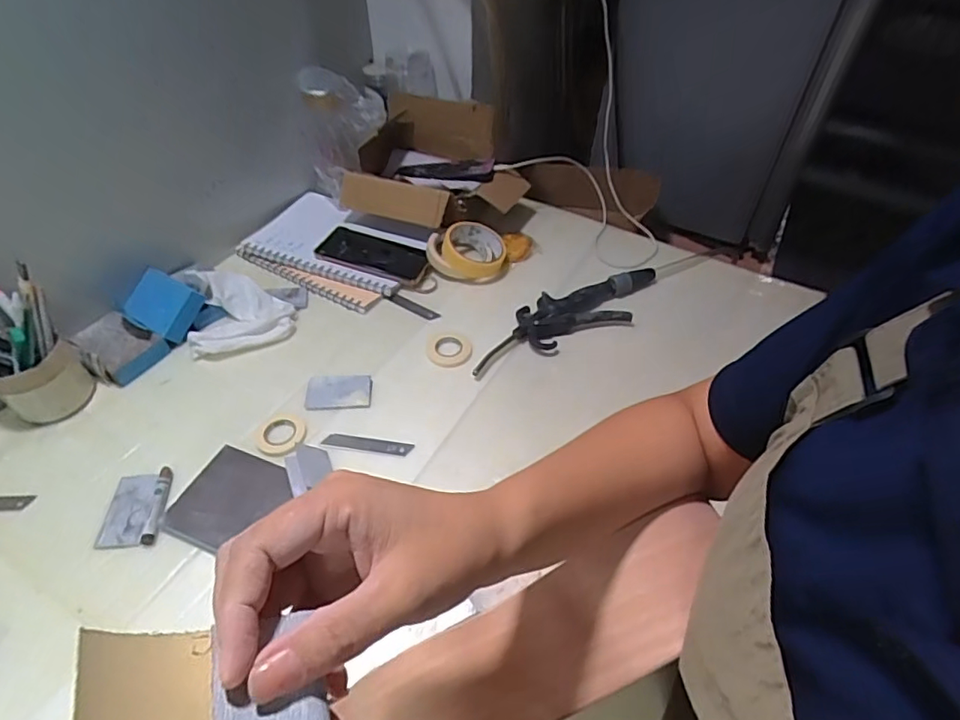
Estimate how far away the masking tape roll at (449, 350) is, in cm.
69.8
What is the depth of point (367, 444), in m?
0.606
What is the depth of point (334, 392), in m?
0.641
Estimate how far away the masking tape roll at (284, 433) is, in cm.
60.4
